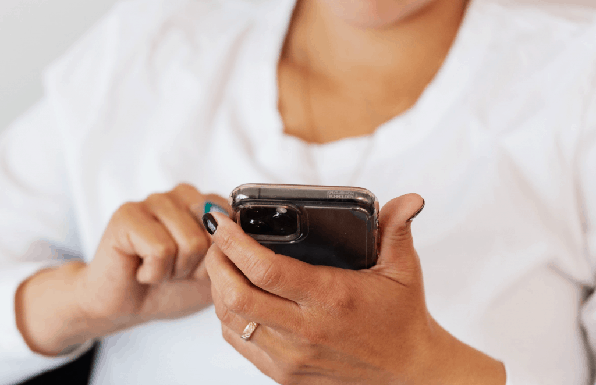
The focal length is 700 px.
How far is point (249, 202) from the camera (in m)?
0.355
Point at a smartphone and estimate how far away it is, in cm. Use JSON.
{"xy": [311, 221], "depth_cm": 36.8}
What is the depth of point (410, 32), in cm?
54.5
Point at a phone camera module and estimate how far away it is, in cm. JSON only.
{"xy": [270, 221], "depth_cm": 37.1}
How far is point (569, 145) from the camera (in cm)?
49.5
